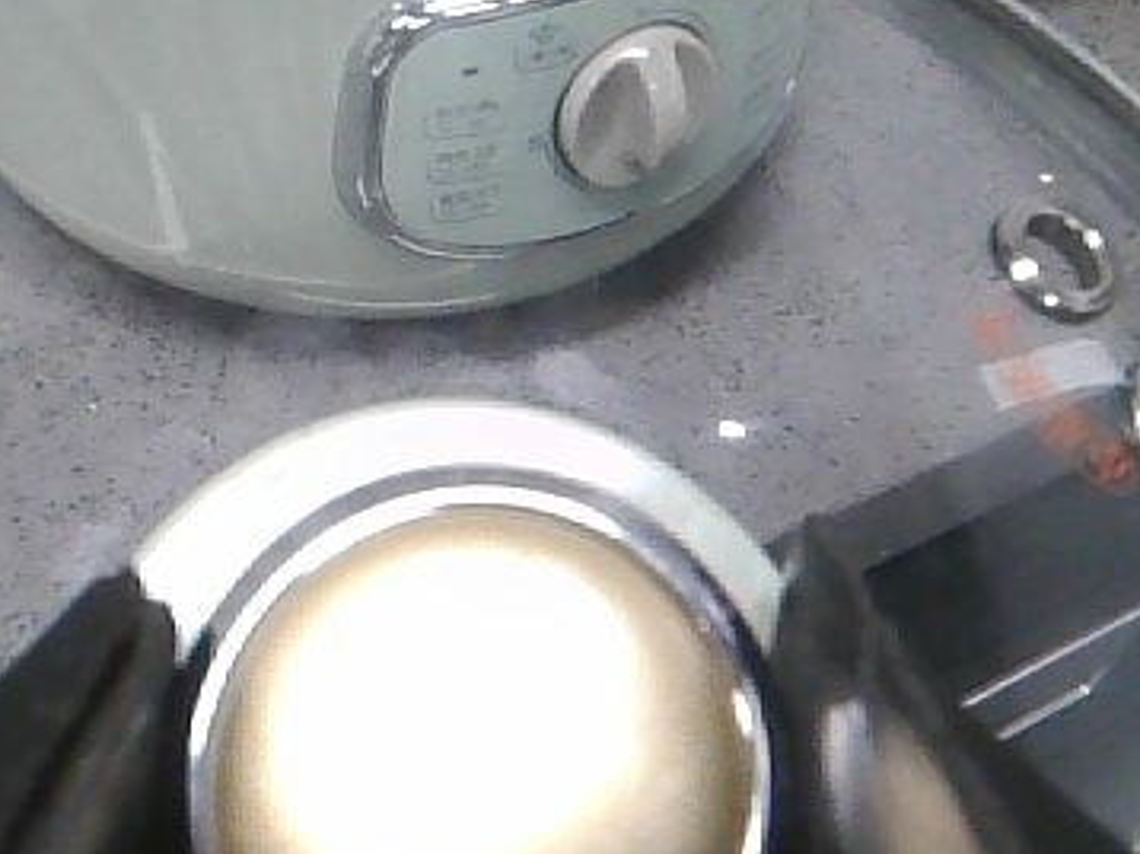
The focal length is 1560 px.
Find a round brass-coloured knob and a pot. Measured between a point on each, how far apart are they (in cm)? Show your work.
Round brass-coloured knob: pixel (479, 772), depth ≈ 10.5 cm
Pot: pixel (520, 90), depth ≈ 32.2 cm
Gap in the image plane ≈ 8.2 cm
Depth gap = 32.2 - 10.5 = 21.7 cm
Straight-line distance = √(gap in the image plane² + depth gap²) = √(8.2² + 21.7²) = 23.2 cm
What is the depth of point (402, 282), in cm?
36.7
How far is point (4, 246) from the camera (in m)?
0.424
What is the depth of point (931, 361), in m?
0.407
